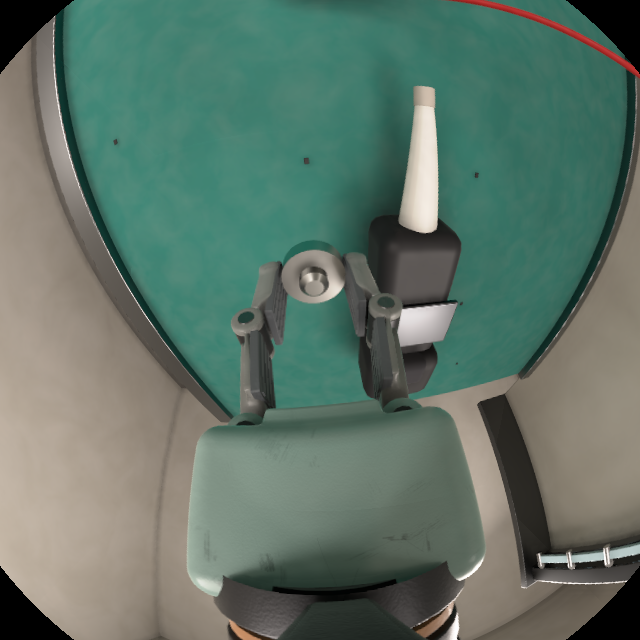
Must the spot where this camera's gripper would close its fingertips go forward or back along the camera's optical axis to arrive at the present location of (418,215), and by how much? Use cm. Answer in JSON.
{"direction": "forward", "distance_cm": 9.8}

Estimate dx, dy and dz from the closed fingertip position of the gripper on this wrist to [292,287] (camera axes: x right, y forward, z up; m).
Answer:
(-0.013, 0.002, 0.001)

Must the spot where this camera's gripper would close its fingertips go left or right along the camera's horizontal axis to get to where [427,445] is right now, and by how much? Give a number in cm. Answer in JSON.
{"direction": "right", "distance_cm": 2.8}

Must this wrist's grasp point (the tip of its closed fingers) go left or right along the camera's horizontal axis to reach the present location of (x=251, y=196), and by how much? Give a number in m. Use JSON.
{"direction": "left", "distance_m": 0.084}

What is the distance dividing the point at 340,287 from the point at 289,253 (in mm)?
35

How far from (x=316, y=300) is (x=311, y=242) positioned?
0.116 feet

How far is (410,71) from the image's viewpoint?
0.527ft

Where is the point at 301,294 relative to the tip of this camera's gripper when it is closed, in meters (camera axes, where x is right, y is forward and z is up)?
(-0.008, 0.006, -0.003)

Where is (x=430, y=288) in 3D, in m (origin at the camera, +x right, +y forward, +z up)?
(0.138, 0.281, 0.039)

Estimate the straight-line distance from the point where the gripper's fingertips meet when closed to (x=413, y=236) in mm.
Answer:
167

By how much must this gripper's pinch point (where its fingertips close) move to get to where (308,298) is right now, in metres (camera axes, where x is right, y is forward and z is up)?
(-0.004, 0.009, -0.005)

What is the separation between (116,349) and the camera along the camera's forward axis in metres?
1.247

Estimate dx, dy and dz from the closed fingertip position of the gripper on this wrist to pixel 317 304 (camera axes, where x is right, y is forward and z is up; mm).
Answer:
(-1, 273, 8)

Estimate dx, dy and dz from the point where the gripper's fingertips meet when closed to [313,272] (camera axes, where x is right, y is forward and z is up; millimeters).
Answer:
(0, -11, 7)

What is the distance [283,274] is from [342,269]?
3.2cm

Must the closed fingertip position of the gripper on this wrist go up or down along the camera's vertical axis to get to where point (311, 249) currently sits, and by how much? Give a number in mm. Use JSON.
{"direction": "up", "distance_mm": 18}

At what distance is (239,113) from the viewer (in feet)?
0.641

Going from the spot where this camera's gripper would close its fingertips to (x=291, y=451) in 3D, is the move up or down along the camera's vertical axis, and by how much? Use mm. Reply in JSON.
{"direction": "down", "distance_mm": 48}

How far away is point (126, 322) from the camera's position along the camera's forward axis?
1.381 m

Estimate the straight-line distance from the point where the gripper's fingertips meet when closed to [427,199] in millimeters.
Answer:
182
